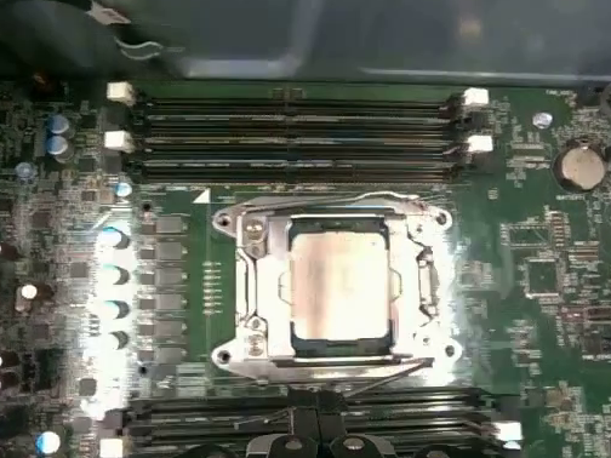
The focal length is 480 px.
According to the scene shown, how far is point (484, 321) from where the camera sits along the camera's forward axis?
212 mm

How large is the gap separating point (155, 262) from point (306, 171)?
0.244 ft

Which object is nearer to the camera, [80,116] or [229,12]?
[229,12]

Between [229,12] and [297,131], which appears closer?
[229,12]

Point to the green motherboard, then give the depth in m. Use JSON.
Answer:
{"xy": [554, 296], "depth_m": 0.218}

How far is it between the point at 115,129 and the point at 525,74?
18.2 cm

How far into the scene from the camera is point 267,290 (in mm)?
196

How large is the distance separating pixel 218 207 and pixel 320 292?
0.056 meters

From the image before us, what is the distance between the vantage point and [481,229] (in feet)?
0.714

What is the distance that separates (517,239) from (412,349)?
0.231ft

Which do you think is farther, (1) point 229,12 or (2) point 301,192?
(2) point 301,192

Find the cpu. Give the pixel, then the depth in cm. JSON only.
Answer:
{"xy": [338, 293], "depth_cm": 19.7}

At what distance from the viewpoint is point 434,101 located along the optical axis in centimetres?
22.1

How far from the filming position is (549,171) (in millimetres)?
226

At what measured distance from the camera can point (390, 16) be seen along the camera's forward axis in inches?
6.87

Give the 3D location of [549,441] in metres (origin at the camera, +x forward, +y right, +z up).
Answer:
(0.208, 0.104, -0.091)

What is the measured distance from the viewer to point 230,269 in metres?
0.201

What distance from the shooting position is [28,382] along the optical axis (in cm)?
17.8

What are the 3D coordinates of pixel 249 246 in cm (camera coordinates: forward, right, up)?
(20.0, -2.4, -0.7)
